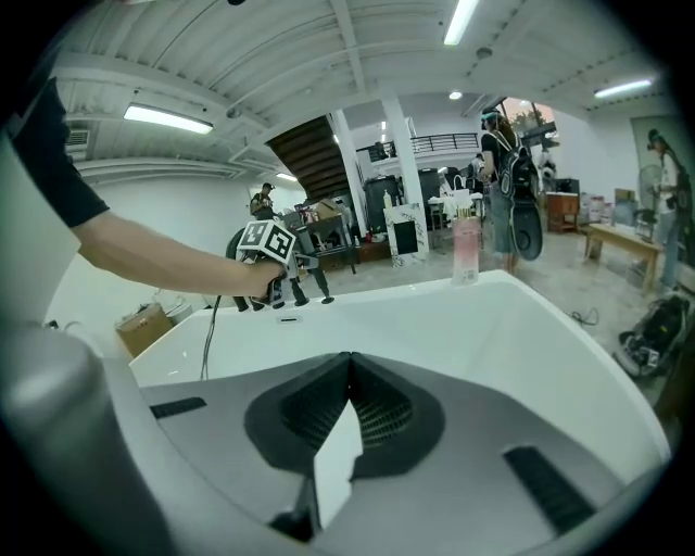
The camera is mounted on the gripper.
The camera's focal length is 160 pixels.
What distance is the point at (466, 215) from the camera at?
Roughly 350 mm.
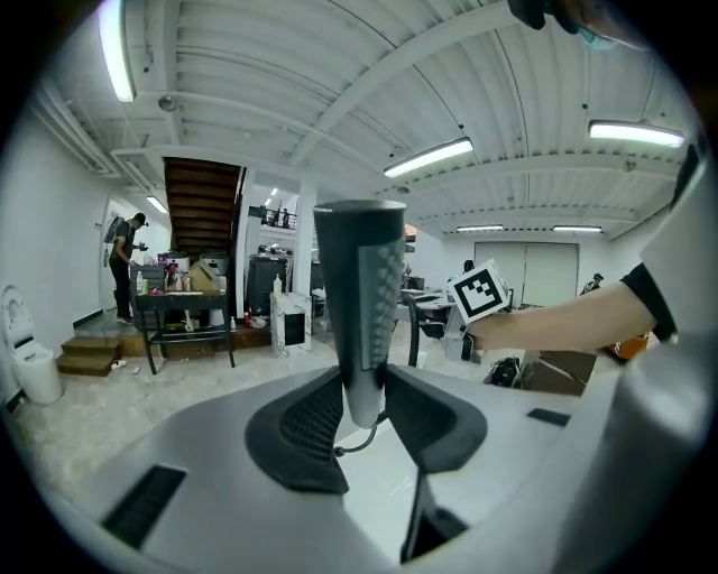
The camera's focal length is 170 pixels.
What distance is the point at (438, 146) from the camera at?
Roughly 1376 mm.
